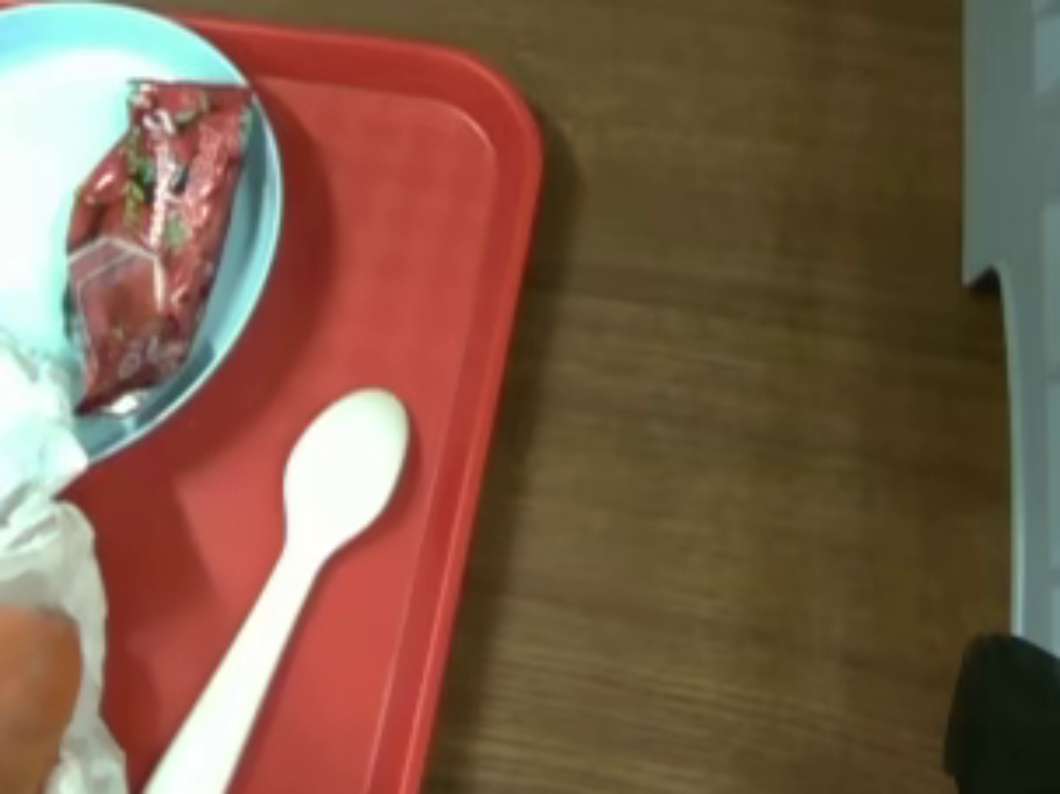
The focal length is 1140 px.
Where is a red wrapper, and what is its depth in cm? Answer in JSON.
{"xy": [155, 201], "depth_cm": 38.0}
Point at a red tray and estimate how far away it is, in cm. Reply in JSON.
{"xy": [404, 127], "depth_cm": 40.2}
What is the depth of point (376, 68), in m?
0.406
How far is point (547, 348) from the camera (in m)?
0.364
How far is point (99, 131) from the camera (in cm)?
41.4
